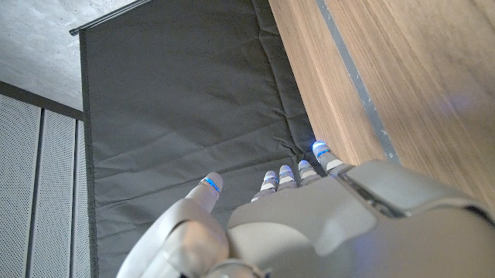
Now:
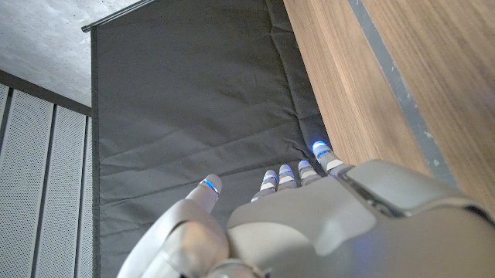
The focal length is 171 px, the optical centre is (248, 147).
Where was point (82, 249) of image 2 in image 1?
[76, 253]
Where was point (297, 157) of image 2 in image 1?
[286, 155]
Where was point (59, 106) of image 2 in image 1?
[47, 111]
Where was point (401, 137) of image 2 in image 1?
[367, 135]
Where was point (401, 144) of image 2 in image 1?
[367, 140]
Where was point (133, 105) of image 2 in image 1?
[126, 108]
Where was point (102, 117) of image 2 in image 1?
[94, 121]
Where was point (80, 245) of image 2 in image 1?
[74, 250]
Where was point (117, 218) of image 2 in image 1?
[114, 219]
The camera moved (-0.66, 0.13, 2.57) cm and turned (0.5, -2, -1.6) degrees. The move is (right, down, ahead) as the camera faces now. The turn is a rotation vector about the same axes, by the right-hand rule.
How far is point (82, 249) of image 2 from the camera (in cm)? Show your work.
In image 1: (76, 253)
Lens distortion: small, but non-square pixels can throw off triangulation
Depth: about 113.5 cm
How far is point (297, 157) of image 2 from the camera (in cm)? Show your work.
In image 1: (286, 155)
Lens distortion: small
With the camera's turn undone = (286, 155) rotated by (-0.5, 2, 1.6) degrees = (292, 158)
Disparity in x = 292 - 297 = -5 px, too small to triangulate
Depth: about 47.0 cm
